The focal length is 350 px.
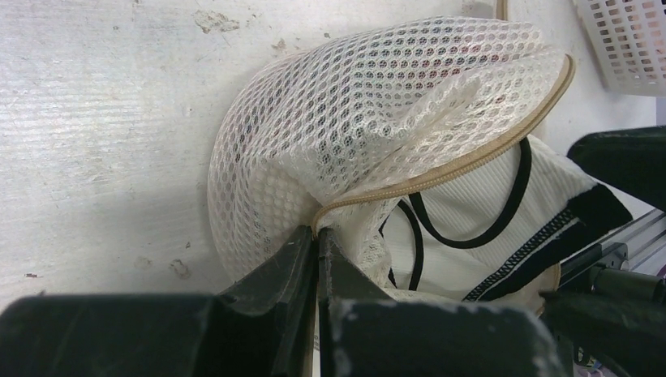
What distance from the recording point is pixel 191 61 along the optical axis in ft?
0.554

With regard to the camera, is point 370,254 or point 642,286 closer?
point 370,254

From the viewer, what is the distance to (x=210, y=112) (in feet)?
0.572

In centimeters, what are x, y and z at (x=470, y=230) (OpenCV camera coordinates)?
(7.6, 2.3, 19.3)

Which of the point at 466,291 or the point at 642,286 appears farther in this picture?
the point at 642,286

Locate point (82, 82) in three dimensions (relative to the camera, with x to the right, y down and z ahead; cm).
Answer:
(-10.5, -4.5, 14.5)

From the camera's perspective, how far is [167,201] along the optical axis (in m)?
0.165

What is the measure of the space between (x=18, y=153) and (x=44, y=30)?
0.165 ft

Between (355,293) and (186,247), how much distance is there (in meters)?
0.120

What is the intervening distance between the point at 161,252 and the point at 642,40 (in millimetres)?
463

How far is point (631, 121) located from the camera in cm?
47.2

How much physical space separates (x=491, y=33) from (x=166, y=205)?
15.5 cm

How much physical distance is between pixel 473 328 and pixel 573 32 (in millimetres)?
457

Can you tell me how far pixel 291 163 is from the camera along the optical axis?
128 millimetres

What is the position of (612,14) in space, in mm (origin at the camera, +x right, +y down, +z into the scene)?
(277, -173, 349)

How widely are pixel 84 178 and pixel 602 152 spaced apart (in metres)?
0.208

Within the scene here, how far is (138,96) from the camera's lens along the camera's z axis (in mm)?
157

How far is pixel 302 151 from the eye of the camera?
0.125 metres

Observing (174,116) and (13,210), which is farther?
(174,116)

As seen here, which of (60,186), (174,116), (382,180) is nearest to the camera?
(382,180)

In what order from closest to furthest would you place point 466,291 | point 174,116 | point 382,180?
point 382,180
point 174,116
point 466,291

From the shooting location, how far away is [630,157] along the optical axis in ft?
0.424

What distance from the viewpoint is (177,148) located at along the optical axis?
166 millimetres
